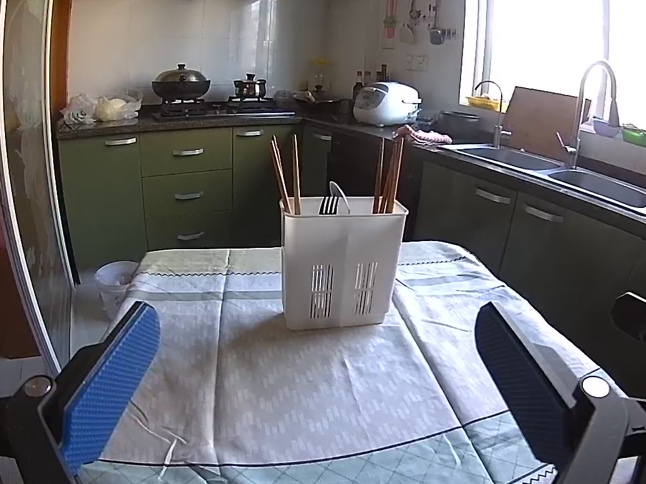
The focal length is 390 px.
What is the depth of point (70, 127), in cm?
151.2
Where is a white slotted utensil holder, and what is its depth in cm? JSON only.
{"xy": [343, 269], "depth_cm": 44.6}
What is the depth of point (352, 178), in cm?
172.9
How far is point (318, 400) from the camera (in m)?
0.35
